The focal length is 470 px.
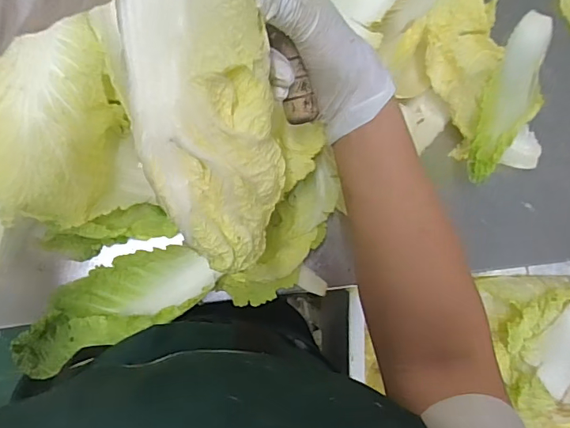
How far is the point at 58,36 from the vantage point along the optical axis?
1.377 feet

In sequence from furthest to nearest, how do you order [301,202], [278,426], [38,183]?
[301,202] > [38,183] > [278,426]

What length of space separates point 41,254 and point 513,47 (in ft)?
1.938

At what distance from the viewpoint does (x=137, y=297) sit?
482mm

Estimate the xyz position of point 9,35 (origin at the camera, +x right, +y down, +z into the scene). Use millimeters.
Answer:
(-125, -81, 215)

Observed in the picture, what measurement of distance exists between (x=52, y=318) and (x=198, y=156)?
306mm

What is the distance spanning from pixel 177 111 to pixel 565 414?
0.592 metres

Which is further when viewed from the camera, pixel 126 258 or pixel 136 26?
pixel 126 258

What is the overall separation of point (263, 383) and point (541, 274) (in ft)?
1.648

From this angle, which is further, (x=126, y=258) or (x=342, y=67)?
(x=126, y=258)

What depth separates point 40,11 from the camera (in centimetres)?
21.7

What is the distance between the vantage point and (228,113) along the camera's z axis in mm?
281

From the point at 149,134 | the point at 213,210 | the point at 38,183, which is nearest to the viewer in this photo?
the point at 149,134

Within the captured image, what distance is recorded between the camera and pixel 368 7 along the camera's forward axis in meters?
0.434

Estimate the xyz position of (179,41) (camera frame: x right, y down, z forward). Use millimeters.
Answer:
(-55, -90, 246)

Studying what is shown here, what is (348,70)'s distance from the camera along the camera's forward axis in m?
0.327

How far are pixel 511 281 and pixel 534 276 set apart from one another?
34mm

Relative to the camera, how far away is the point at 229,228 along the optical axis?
1.001ft

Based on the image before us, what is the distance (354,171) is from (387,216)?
4.3cm

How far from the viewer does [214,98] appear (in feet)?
0.890

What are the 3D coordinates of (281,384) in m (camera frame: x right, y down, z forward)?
(-0.002, 0.101, 0.272)

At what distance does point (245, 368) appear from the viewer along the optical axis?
0.286 metres

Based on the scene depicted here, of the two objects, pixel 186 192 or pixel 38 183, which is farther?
pixel 38 183
